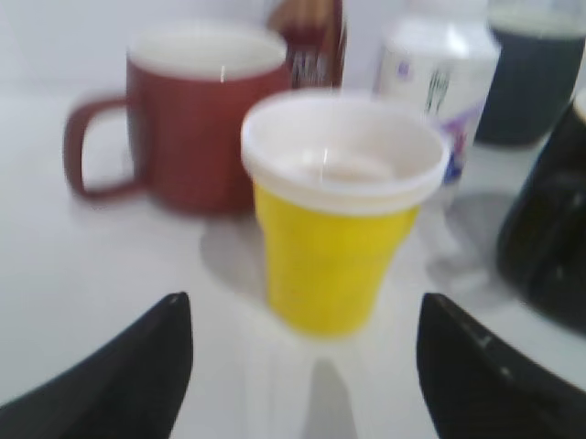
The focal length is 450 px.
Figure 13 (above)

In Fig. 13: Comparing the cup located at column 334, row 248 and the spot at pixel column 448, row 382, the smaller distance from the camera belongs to the spot at pixel column 448, row 382.
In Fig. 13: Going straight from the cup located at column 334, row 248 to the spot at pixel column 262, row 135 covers 0.05 meters.
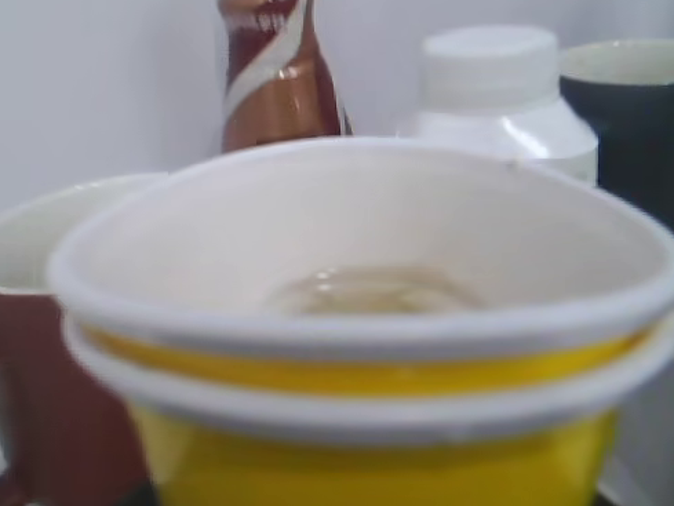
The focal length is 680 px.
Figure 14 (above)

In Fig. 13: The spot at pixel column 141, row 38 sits 0.23 meters from the camera.
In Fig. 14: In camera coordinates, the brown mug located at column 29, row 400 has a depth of 0.18 meters.
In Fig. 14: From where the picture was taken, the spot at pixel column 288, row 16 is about 0.26 meters away.
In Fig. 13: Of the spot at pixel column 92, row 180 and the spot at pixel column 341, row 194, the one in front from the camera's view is the spot at pixel column 341, row 194.
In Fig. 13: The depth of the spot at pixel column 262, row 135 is 0.17 meters.
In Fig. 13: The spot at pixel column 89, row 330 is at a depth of 0.18 meters.
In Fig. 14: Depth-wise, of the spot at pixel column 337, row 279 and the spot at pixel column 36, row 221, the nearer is the spot at pixel column 337, row 279.
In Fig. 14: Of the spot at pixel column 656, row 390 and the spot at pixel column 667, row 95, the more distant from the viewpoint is the spot at pixel column 667, row 95.
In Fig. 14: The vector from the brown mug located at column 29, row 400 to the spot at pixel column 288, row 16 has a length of 0.16 meters.
